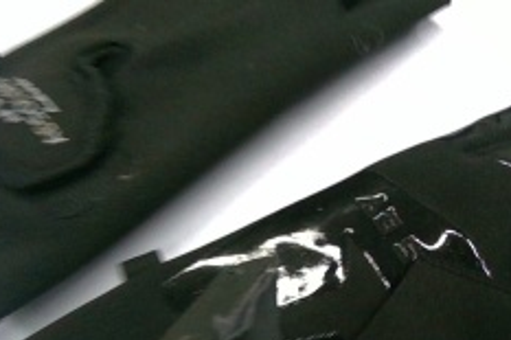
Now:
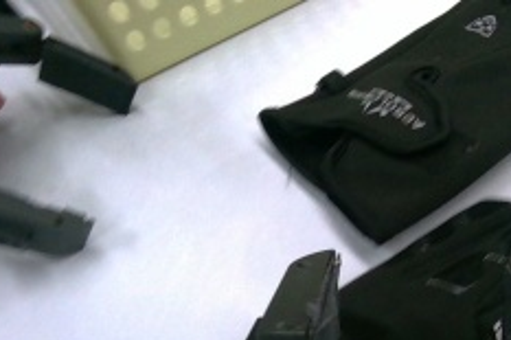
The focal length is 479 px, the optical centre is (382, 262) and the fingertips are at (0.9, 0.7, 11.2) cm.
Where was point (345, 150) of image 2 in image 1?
out of view
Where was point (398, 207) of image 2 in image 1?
[1, 278]
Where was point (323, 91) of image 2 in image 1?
out of view
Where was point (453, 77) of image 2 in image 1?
[146, 58]
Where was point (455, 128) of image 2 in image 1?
[115, 142]
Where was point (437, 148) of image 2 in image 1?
[77, 176]
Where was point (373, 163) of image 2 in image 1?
out of view
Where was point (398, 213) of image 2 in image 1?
[0, 289]
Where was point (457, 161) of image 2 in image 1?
[104, 195]
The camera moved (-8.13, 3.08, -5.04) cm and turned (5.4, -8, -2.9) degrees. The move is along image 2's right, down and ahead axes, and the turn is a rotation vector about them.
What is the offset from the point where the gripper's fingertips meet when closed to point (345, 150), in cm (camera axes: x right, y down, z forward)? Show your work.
Match in image 1: out of view, so can't triangulate
Depth by eye ≈ 19.5 cm
Right of the camera = (x - centre x) * depth / focal length = (345 - 382) * 19.5 / 479 = -1.5 cm
Down from the camera = (y - centre y) * depth / focal length = (150 - 262) * 19.5 / 479 = -4.6 cm
Offset = (right, down, depth) - fingertips = (-1.5, -4.6, 19.5) - (0.9, 0.7, 11.2) = (-2.4, -5.3, 8.3) cm
Between the fingers? no
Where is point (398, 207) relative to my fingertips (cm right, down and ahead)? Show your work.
Match in image 1: (1, 278)
Lens distortion: small
Corrected for the turn = (1, 278) rotated by (-5.4, 8, 2.9) degrees = (97, 304)
Shift in x = 97 - 398 = -301 px
Pixels from centre = 97 - 382 = -285 px
Depth = (focal length * move right - pixels from centre * move ahead) / shift = (479 * (-8.13) - (-285) * (-5.04)) / (-301) = (-3894.27 - 1436.4) / (-301) = -5330.67 / (-301) = 17.7 cm
Right of the camera = (x - centre x) * depth / focal length = (398 - 382) * 17.7 / 479 = 0.6 cm
Down from the camera = (y - centre y) * depth / focal length = (207 - 262) * 17.7 / 479 = -2.0 cm
Offset = (right, down, depth) - fingertips = (0.6, -2.0, 17.7) - (0.9, 0.7, 11.2) = (-0.3, -2.7, 6.5) cm
Between the fingers? no
